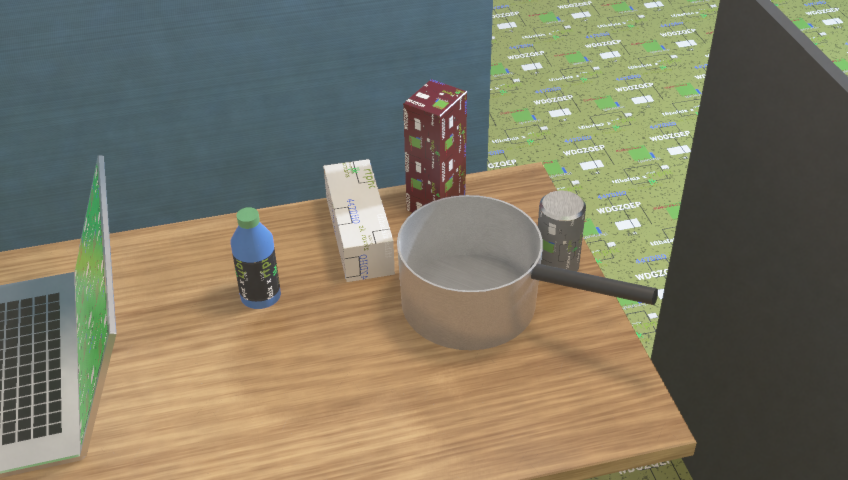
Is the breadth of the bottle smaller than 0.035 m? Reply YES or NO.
NO
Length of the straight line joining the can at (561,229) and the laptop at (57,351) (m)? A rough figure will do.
0.7 m
